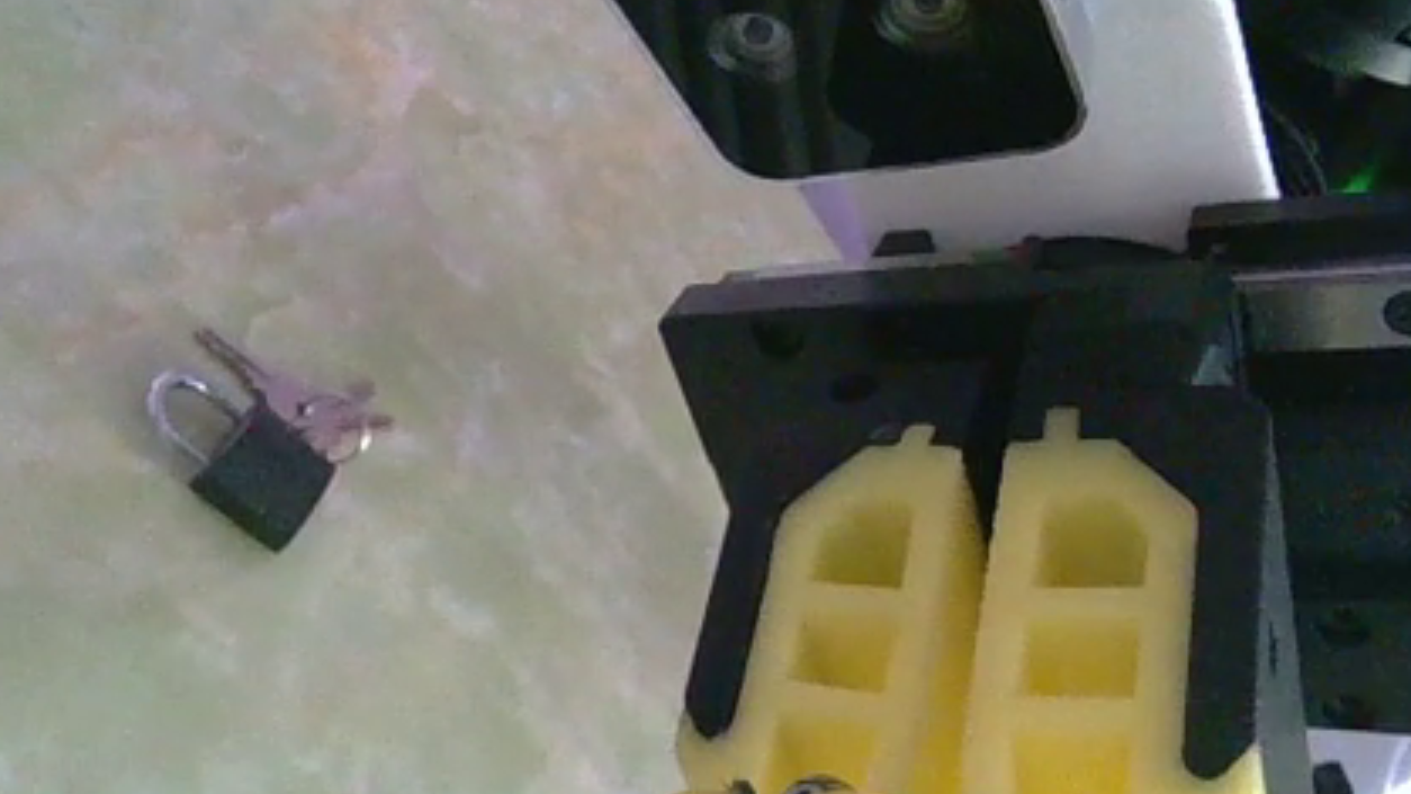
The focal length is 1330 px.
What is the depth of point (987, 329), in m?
0.152
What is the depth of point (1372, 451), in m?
0.149
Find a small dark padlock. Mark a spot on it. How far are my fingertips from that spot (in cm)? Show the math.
Where the fingertips would meet: at (774, 792), depth ≈ 9.5 cm
Small dark padlock: at (261, 478), depth ≈ 33.9 cm
Forward = object depth − fingertip depth = 33.9 − 9.5 = 24.4 cm
Right of the fingertips ≈ -12.9 cm
Down from the fingertips ≈ -0.4 cm
Straight-line distance = √(forward² + right² + down²) = √(24.4² + (-12.9)² + (-0.4)²) = 27.6 cm
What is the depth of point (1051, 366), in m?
0.141
